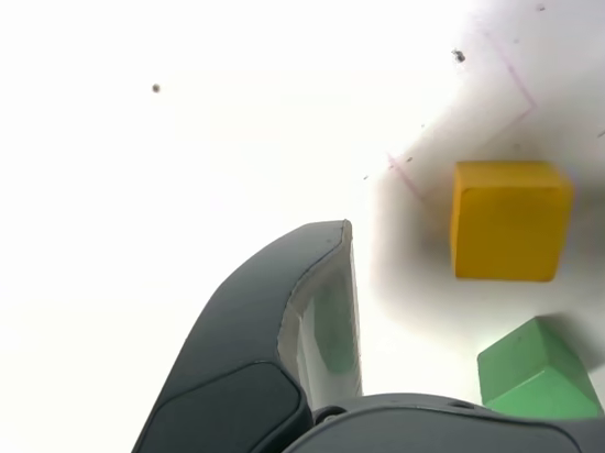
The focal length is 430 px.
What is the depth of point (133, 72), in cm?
20.3
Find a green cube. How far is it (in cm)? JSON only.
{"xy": [539, 368], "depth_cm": 19.7}
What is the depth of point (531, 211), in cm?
16.0
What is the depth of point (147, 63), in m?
0.200
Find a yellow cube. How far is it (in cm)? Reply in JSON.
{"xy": [512, 218], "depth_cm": 16.2}
